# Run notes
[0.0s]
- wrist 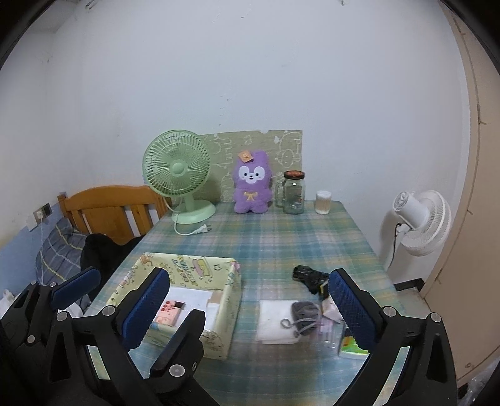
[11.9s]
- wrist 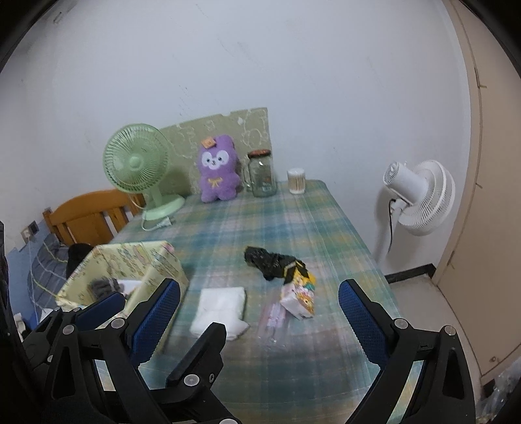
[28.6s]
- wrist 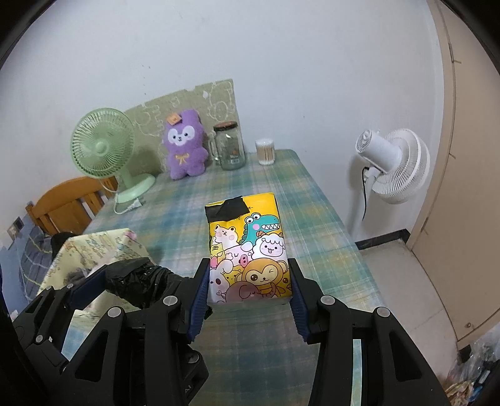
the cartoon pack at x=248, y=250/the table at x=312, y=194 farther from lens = The table.
